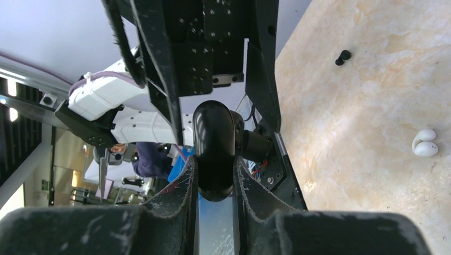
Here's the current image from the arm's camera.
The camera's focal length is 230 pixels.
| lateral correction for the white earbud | 19.7 centimetres right |
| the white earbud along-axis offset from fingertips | 4.6 centimetres |
